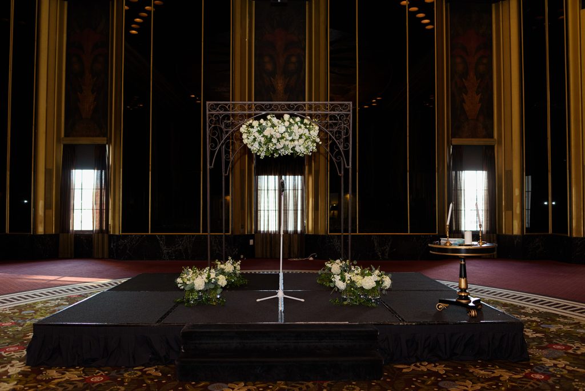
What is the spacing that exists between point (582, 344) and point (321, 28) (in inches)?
349

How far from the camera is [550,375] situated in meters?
3.38

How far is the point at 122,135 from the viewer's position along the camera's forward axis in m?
10.8

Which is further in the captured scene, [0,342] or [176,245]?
[176,245]

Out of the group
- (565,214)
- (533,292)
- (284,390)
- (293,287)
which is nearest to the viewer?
(284,390)

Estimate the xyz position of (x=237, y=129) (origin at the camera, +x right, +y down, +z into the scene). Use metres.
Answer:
(-1.24, -1.50, 10.16)

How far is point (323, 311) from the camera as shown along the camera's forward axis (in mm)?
4246

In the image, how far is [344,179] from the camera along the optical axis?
420 inches

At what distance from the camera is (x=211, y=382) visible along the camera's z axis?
3322 millimetres

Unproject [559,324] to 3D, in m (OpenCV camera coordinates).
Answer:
(2.83, 1.37, 4.73)

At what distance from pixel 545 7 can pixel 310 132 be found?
8204 mm

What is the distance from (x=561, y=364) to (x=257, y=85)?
8798mm

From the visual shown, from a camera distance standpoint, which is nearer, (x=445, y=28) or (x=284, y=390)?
(x=284, y=390)

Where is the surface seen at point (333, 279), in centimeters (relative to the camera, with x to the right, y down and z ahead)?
(46, 94, 498)

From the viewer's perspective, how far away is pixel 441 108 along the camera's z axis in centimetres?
1085

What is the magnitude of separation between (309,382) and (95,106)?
31.6 ft

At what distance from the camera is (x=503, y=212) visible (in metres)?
10.9

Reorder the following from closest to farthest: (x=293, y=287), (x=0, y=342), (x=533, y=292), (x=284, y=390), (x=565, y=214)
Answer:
(x=284, y=390) < (x=0, y=342) < (x=293, y=287) < (x=533, y=292) < (x=565, y=214)

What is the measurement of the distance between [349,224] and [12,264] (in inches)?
308

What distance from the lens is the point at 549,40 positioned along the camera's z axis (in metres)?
10.3

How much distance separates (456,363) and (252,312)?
1.84m

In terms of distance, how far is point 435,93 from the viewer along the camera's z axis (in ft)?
35.3
